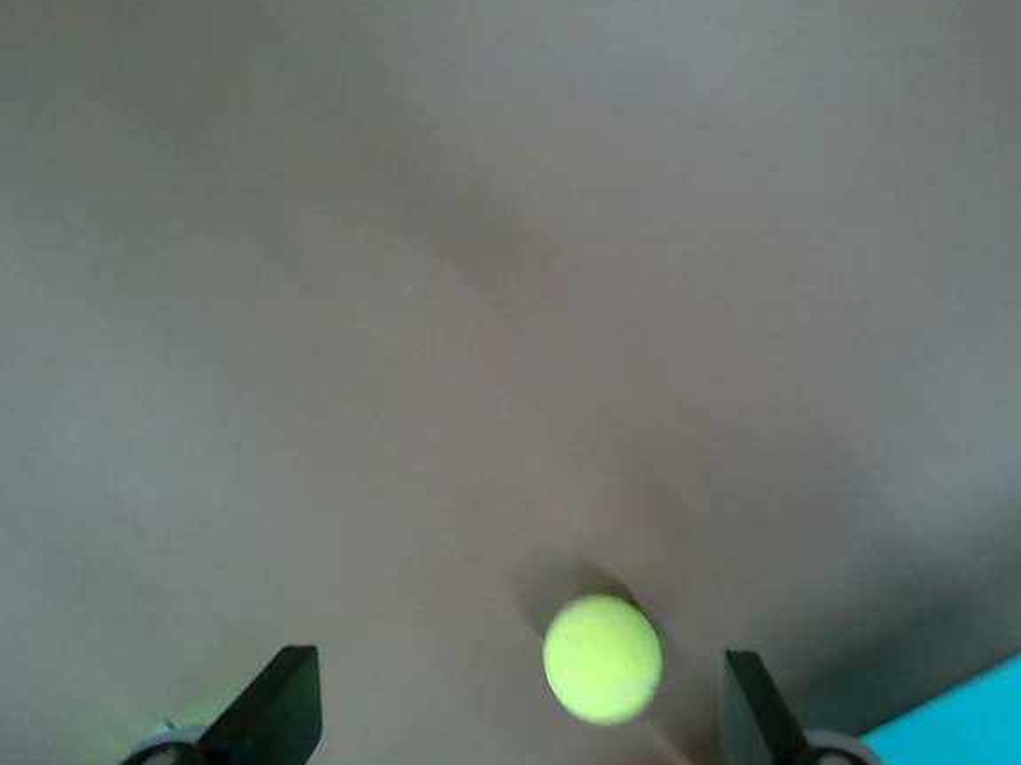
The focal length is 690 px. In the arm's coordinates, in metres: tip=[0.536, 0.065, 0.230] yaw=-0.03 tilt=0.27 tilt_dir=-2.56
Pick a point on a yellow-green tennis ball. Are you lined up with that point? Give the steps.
Yellow-green tennis ball: pixel (601, 645)
Spot straight below the gripper: (639, 416)
Gap right in the picture: about -0.015 m
Gap up in the picture: about -0.120 m
Picture right, in the arm's axes = (cos(yaw), sin(yaw)) = (cos(-0.03), sin(-0.03)) = (1.000, -0.030)
Picture up, in the arm's axes = (-sin(yaw), cos(yaw)) = (0.030, 1.000)
Move = gap right * picture right + gap up * picture up = -0.015 * (1.000, -0.030) + (-0.120) * (0.030, 1.000) = (-0.019, -0.120) m
New position = tip + move = (0.536, 0.065) + (-0.019, -0.120) = (0.517, -0.055) m
Length of the move = sqrt((-0.019)^2 + (-0.120)^2) = 0.121 m
Lined up (within 0.02 m)? 0.121 >= 0.02, so no
